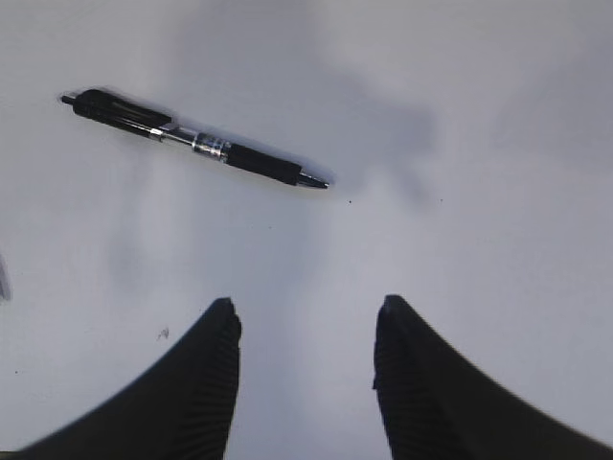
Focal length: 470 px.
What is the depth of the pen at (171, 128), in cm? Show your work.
Actual size ≈ 14.6 cm
Endpoints: (67, 94), (323, 180)
Size in pixels = √((323 - 67)² + (180 - 94)²) = 270 px
Distance = focal length × actual size / size in pixels = 470 × 14.6 / 270 = 25.4 cm
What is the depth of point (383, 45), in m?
0.24
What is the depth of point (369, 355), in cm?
25.8
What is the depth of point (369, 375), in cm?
25.9
